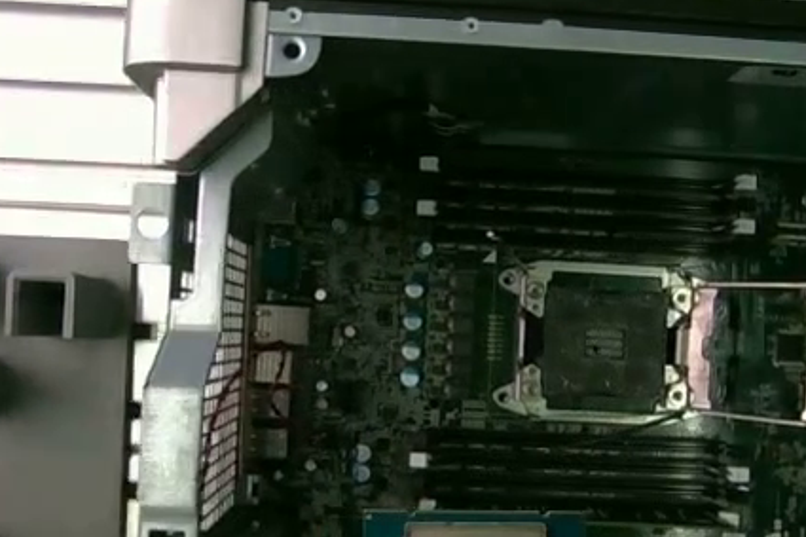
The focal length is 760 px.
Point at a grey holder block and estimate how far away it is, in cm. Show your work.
Position in the image: (65, 308)
Edge pixels: (5, 304), (123, 308)
Size in the image = √((123 − 5)² + (308 − 304)²) = 118 px
True size ≈ 5.4 cm
Depth = focal length × true size / size in the image = 760 × 5.4 / 118 = 34.8 cm
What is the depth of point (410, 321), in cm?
35.0
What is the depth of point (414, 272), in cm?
35.9
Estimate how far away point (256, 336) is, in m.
0.327
